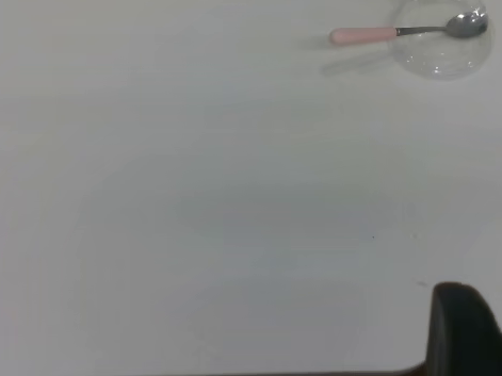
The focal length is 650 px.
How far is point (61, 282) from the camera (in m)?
0.47
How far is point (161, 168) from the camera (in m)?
0.51
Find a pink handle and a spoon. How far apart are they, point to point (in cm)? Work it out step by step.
Pink handle: pixel (341, 36), depth ≈ 56.0 cm
Spoon: pixel (469, 23), depth ≈ 56.3 cm
Offset in the image plane ≈ 11.0 cm
Depth offset = 56.3 - 56.0 = 0.3 cm
Total distance = √(offset in the image plane² + depth offset²) = √(11.0² + 0.3²) = 11.0 cm
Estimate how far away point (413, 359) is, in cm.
45.2
